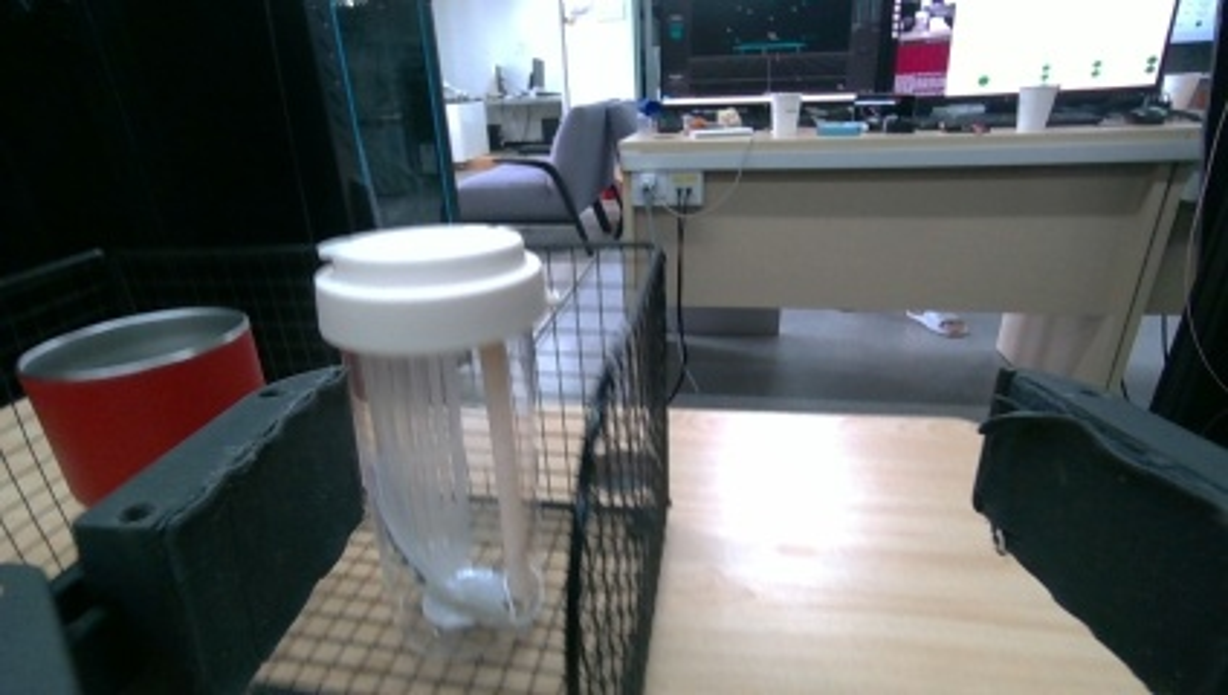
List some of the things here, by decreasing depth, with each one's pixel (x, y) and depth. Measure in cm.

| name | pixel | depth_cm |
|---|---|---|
| beige desk | [519, 120] | 460.4 |
| computer monitor | [537, 73] | 447.9 |
| gray office chair | [621, 114] | 341.0 |
| gray office chair | [577, 169] | 324.9 |
| computer monitor | [708, 47] | 174.3 |
| computer monitor | [960, 50] | 163.6 |
| white paper cup | [1180, 91] | 151.1 |
| white power outlet | [661, 189] | 150.7 |
| white paper cup | [783, 105] | 149.2 |
| beige desk | [1070, 227] | 142.2 |
| white paper cup | [1035, 108] | 139.3 |
| beige desk | [806, 551] | 34.0 |
| red metal cup | [111, 398] | 24.2 |
| clear plastic bottle | [432, 328] | 21.2 |

